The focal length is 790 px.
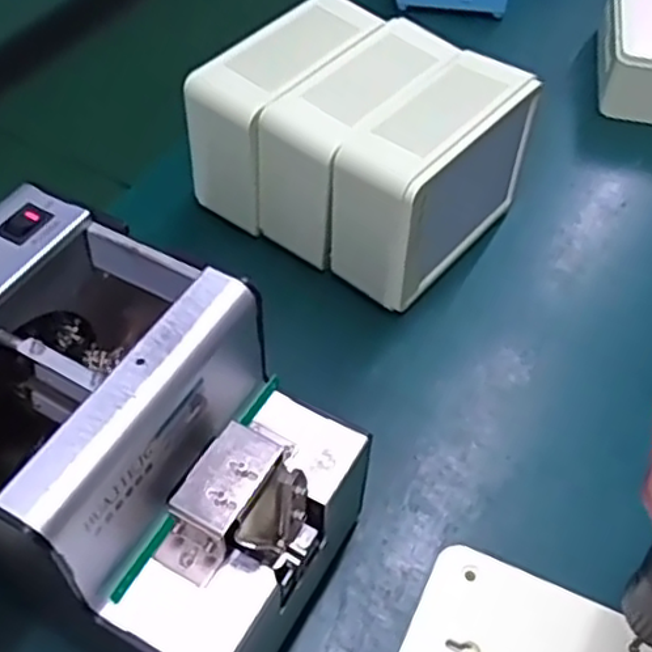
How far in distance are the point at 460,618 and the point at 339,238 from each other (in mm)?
237

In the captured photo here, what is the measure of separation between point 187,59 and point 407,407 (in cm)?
45.6

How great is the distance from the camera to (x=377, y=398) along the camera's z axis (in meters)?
0.455

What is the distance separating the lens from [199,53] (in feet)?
2.490

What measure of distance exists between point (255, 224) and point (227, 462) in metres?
0.243

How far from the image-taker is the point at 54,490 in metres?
0.253

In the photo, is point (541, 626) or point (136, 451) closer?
point (136, 451)

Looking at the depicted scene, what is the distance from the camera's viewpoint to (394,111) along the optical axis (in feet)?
1.490

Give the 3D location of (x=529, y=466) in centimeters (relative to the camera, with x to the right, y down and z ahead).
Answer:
(11.1, 7.7, 42.8)

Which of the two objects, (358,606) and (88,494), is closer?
(88,494)

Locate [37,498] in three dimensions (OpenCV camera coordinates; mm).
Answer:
(-93, 55, 250)

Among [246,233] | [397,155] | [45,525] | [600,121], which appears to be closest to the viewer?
[45,525]

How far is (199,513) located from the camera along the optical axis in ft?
0.965

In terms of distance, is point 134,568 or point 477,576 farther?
point 477,576

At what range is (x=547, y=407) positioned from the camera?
1.490ft

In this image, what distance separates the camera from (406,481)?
0.421 meters

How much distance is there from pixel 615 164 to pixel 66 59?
460 millimetres

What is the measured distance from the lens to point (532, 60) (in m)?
0.712

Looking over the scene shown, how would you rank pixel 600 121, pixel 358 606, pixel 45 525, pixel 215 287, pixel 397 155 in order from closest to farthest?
pixel 45 525
pixel 215 287
pixel 358 606
pixel 397 155
pixel 600 121

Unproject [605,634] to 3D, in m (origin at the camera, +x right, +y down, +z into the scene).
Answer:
(0.114, 0.126, 0.318)

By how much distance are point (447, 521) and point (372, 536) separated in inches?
1.58

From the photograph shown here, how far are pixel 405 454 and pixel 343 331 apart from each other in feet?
0.301

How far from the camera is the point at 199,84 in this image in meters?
0.471
